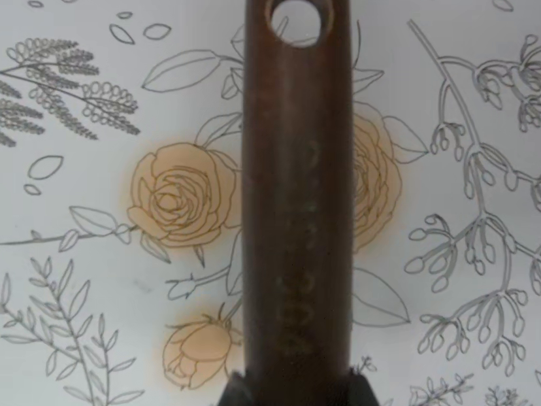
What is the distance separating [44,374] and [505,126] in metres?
0.143

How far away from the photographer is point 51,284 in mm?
118

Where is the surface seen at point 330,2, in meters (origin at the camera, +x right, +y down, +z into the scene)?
(0.010, -0.030, 0.067)

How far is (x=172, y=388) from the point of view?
126 mm

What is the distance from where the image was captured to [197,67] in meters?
0.114

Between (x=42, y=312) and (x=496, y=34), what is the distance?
14.4 centimetres

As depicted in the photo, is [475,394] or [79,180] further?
[475,394]

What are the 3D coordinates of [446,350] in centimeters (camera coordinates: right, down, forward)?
(5.3, 4.0, 13.4)

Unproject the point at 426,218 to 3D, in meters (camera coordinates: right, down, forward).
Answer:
(0.046, 0.004, 0.127)

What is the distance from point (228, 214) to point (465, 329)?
0.078 m

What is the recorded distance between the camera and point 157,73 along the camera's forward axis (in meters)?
0.113

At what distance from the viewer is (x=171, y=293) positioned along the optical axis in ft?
0.401

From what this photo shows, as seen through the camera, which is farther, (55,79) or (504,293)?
(504,293)

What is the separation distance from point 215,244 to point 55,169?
0.147 feet

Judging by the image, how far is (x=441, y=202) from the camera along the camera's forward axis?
0.417 feet

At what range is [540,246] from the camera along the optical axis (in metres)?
0.133

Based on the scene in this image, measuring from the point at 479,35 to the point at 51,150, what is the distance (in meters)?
0.122

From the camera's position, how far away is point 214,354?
0.126 meters

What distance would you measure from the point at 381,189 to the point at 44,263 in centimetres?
9.2

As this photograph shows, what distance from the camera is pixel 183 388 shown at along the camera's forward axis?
127 mm
